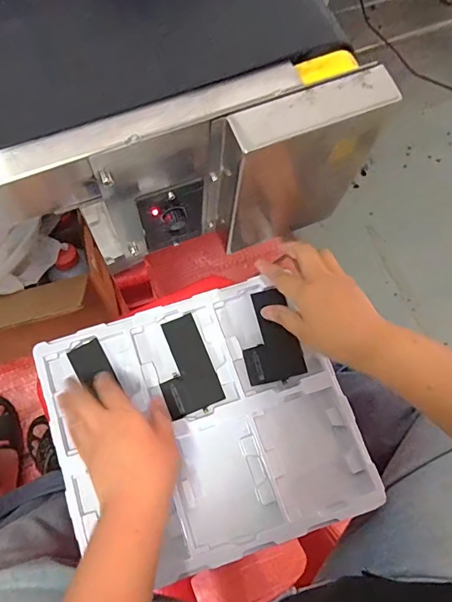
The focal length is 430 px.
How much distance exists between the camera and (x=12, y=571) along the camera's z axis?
41.1 cm

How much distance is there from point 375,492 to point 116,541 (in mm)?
290

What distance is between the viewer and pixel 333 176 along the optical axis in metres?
1.20

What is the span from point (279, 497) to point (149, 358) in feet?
0.68

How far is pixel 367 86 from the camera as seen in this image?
320 mm

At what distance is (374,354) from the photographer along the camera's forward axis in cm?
37.8

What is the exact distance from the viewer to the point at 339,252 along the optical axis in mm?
1157

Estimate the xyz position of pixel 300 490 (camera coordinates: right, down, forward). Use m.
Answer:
(0.080, 0.207, 0.462)

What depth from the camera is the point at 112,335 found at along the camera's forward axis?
1.606 feet

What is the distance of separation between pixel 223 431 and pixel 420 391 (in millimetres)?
209

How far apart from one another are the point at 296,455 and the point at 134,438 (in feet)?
0.67

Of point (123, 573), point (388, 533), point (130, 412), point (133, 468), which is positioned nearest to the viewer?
point (123, 573)

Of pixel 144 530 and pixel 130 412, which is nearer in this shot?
pixel 144 530

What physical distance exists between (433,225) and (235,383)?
920 mm

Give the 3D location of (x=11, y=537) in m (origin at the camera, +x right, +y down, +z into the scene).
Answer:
(-0.251, 0.277, 0.472)

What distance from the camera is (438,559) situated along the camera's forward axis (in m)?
0.41

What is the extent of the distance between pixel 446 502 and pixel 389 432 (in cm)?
15.5

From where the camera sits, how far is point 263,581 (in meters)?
0.85

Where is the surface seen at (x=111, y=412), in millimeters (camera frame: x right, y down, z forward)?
(-102, 99, 370)

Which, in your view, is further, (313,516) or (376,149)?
(376,149)

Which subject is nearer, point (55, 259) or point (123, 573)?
point (123, 573)

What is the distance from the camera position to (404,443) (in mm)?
544

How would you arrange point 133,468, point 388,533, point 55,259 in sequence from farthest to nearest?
point 55,259, point 388,533, point 133,468
